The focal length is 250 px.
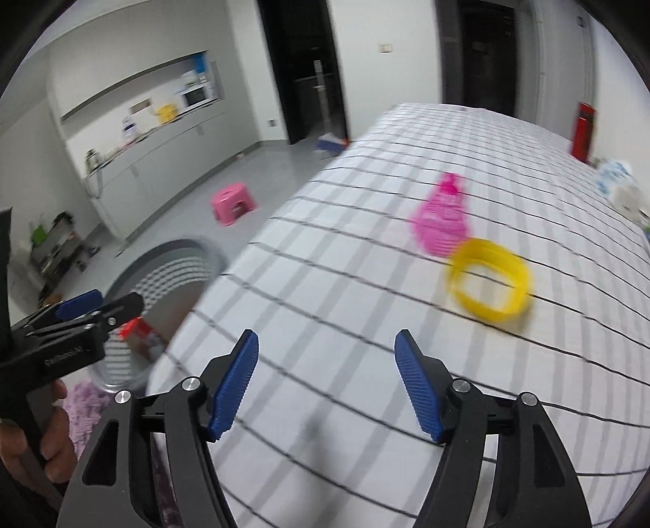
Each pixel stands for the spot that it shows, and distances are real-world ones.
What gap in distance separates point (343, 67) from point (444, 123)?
6.365ft

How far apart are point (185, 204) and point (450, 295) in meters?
2.517

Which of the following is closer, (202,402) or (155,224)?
(202,402)

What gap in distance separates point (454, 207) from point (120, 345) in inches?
19.44

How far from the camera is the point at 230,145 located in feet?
8.116

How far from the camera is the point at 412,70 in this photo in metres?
1.446

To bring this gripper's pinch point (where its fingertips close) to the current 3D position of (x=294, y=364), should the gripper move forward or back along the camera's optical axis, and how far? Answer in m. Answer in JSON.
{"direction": "forward", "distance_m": 0.034}

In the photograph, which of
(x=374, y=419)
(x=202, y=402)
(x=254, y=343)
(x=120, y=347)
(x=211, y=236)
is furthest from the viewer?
(x=211, y=236)

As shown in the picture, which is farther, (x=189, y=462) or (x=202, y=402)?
(x=202, y=402)

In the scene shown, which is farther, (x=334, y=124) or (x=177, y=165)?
(x=334, y=124)

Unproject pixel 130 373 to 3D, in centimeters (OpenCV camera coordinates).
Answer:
(-31.3, 15.4, 28.6)

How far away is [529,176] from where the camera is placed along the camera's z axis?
29.5 cm

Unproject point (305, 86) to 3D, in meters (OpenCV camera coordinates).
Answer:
(-0.256, -2.347, 2.405)

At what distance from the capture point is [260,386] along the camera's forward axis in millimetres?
155

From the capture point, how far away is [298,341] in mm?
175

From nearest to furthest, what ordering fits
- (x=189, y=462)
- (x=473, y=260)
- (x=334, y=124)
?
(x=189, y=462), (x=473, y=260), (x=334, y=124)

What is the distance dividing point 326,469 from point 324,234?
0.205 metres

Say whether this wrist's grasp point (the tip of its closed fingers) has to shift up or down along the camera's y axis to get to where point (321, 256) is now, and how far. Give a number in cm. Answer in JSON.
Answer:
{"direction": "up", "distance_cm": 5.6}

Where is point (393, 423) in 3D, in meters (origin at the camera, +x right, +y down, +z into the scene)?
(0.040, 0.087, 0.127)

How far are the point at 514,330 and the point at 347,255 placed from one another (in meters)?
0.159

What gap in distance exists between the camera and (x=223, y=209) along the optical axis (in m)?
1.599

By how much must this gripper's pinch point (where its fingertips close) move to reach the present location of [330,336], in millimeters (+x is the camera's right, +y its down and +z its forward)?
(1, 5, 45)

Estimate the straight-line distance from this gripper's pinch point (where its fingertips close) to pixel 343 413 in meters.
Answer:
0.048

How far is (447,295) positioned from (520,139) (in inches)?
24.28

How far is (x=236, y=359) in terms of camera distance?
0.088 metres

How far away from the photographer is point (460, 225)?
188 millimetres

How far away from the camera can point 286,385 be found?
15.4 centimetres
